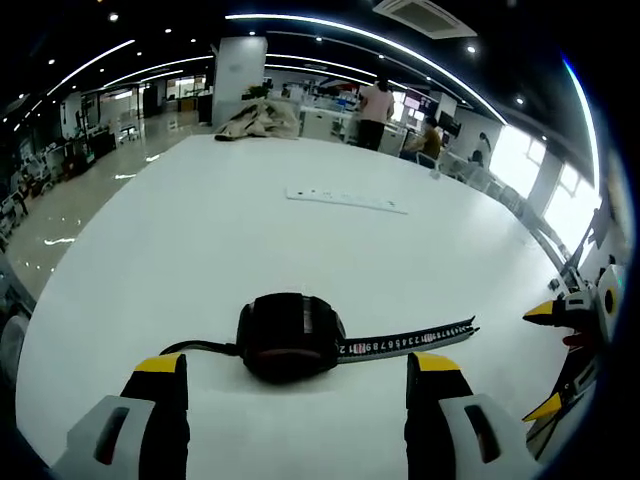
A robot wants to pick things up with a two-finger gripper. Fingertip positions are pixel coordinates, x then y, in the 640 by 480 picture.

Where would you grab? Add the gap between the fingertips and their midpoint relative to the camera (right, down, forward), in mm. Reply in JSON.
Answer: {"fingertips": [[307, 293], [310, 384]], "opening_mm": 84, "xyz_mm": [2, 65, 163]}

